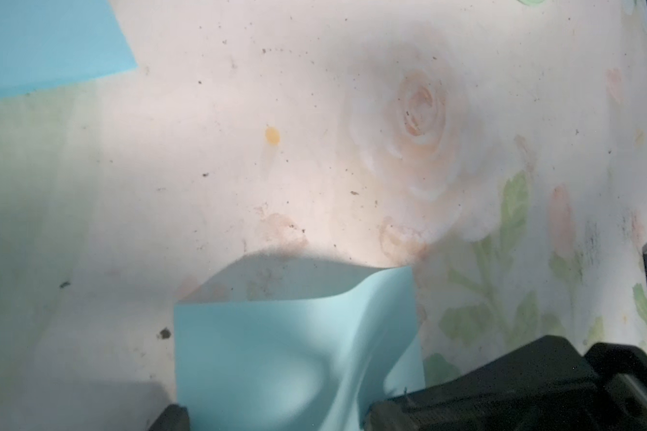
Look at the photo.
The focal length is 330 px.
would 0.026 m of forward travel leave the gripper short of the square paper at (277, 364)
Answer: No
